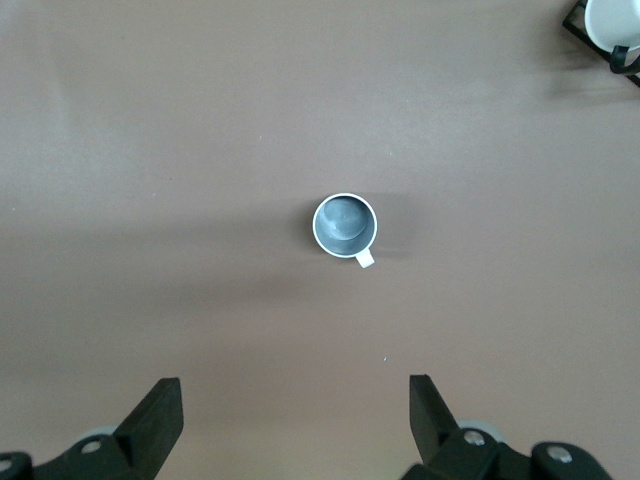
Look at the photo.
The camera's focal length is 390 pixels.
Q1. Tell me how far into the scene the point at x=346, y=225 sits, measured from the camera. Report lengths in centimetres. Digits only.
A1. 58.1

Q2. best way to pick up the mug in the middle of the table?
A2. grip the rim or handle gently

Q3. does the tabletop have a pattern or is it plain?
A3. It's plain, with a slight sheen and a few tiny specks.

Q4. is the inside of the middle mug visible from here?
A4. Yes, you can see right into it.

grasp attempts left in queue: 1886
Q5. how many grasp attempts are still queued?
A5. 1886 attempts

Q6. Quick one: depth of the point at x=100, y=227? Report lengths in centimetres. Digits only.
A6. 60.0

